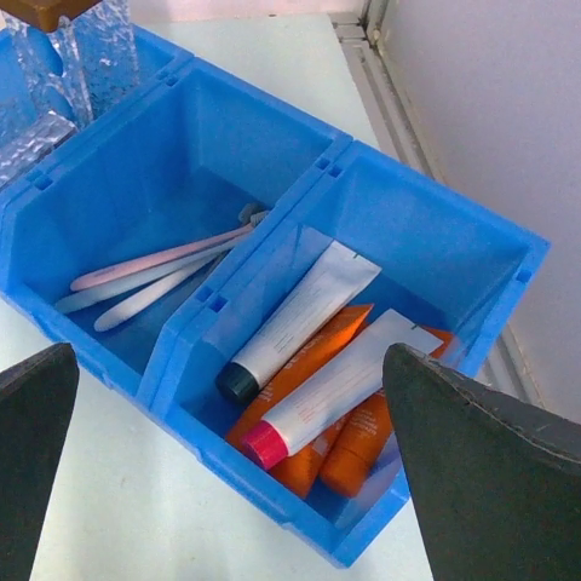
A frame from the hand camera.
> What distance is the blue bin at (201, 148) from the robot's fingertips? A rough figure will do.
Approx. 37 cm
